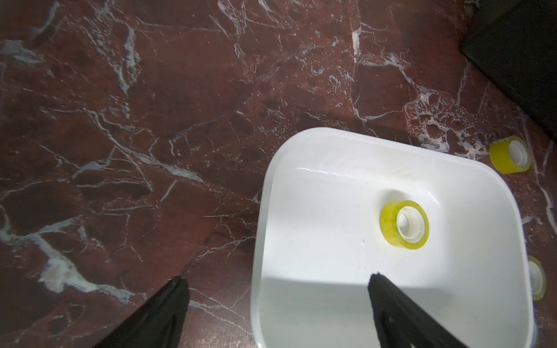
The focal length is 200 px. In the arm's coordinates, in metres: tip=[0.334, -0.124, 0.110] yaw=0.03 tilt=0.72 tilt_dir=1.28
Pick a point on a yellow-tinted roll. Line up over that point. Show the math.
Yellow-tinted roll: pixel (403, 219)
Where the gripper would land: (250, 251)
Offset right in the image ≈ 0.174 m
Offset up in the image ≈ 0.028 m
Image right, in the arm's axes = (cos(yaw), sin(yaw)) = (cos(0.03), sin(0.03)) = (1.000, 0.030)
Image up, in the arm's axes = (-sin(yaw), cos(yaw)) = (-0.030, 1.000)
Move = offset right × image right + offset up × image up = 0.174 × (1.000, 0.030) + 0.028 × (-0.030, 1.000) = (0.173, 0.033) m
New position = tip + move = (0.334, -0.124) + (0.173, 0.033) = (0.507, -0.091) m
Distance to move = √(0.173² + 0.033²) = 0.176 m
Lined up before moving (within 0.02 m)? 0.176 ≥ 0.02, so no
